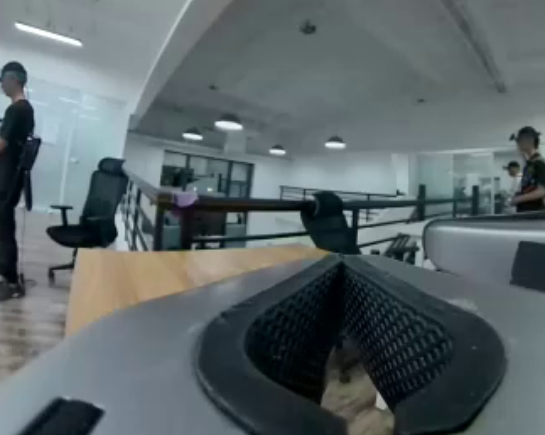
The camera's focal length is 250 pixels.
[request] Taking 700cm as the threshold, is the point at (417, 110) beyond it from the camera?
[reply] no
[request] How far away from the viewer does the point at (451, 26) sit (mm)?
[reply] 2258
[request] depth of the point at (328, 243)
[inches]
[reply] 67
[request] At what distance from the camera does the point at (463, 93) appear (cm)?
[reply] 421
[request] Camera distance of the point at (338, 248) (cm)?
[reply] 175
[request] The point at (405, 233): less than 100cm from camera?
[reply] no
